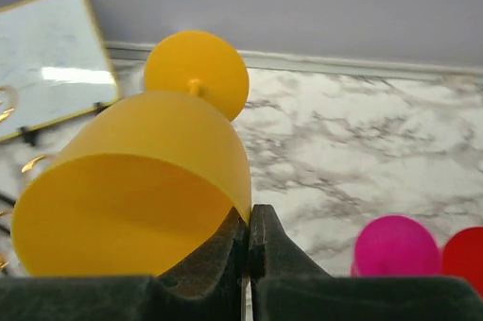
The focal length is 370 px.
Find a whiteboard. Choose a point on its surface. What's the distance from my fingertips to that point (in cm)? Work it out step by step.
Where the fingertips would meet: at (252, 209), depth ≈ 14.9 cm
Whiteboard: at (37, 46), depth ≈ 65.0 cm
Ahead = object depth - fingertip depth = 65.0 - 14.9 = 50.1 cm
Right of the fingertips ≈ -40.3 cm
Down from the fingertips ≈ -22.6 cm
Distance = √(ahead² + right² + down²) = √(50.1² + (-40.3)² + (-22.6)²) = 68.2 cm
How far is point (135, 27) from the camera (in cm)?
71.3
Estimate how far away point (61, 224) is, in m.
0.14
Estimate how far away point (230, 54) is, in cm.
25.3
